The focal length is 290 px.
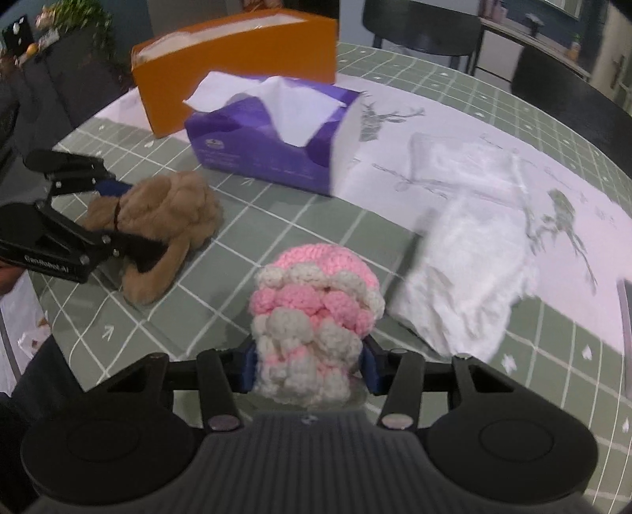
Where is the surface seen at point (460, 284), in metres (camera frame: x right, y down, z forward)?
(0.097, 0.011, 0.176)

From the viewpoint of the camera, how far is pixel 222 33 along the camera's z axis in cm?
41.2

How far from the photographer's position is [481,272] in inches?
7.24

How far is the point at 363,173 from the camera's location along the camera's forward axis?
0.288m

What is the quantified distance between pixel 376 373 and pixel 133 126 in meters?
0.496

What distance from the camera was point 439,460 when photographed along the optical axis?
4.2cm

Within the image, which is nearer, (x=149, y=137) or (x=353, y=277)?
(x=353, y=277)

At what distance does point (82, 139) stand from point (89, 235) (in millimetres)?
414

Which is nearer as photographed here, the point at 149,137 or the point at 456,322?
the point at 456,322

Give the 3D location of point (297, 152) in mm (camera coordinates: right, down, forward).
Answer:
(-12, -94, 231)

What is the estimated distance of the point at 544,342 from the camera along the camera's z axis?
0.185 m

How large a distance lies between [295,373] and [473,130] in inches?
16.29

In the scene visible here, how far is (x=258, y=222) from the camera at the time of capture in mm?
254

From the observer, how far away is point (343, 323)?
0.404ft

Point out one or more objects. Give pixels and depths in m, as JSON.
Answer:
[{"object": "round table", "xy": [356, 237], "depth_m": 0.243}, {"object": "purple tissue pack", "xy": [277, 131], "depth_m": 0.205}, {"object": "open orange box", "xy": [237, 59], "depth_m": 0.312}, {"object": "crumpled white cloth", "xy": [470, 245], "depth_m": 0.184}]

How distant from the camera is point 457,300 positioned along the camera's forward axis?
0.556ft

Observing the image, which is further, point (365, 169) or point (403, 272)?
point (365, 169)

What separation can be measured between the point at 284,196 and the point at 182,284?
122 mm
